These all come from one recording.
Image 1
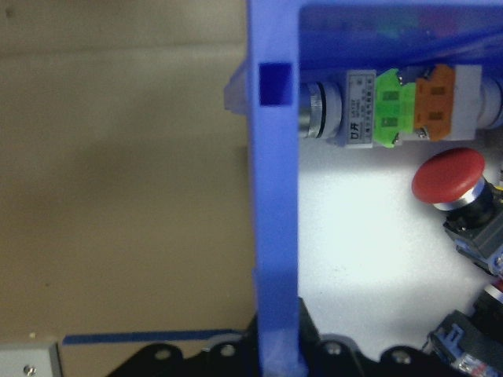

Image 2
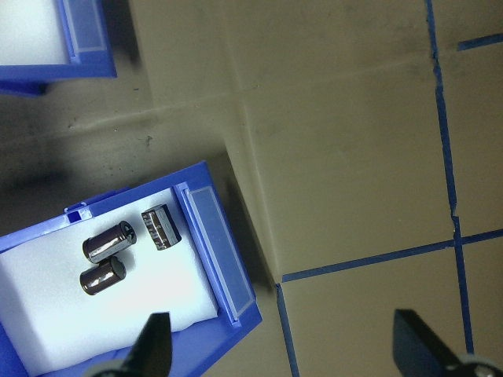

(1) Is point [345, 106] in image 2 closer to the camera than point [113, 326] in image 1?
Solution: nope
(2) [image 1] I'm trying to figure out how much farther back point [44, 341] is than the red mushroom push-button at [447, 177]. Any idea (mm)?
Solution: 64 mm
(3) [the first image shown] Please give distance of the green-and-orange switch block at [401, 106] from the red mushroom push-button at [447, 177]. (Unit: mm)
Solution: 67 mm
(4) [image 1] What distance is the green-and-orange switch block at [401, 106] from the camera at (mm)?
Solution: 223 mm
